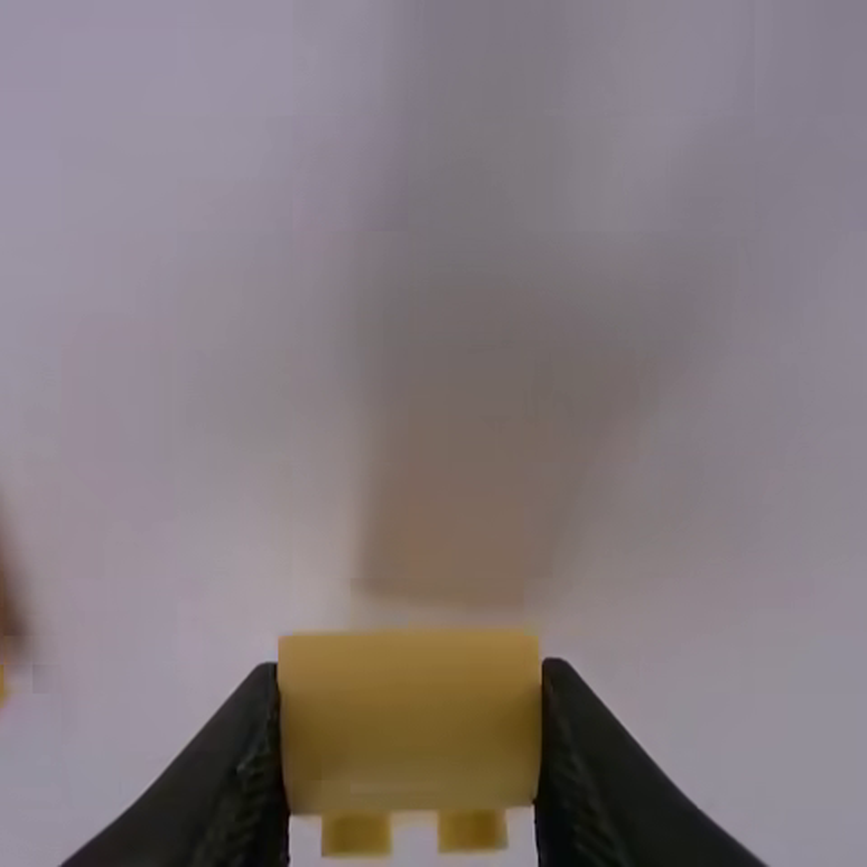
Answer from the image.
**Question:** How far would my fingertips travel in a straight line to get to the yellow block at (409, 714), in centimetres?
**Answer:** My estimate: 1.1 centimetres.

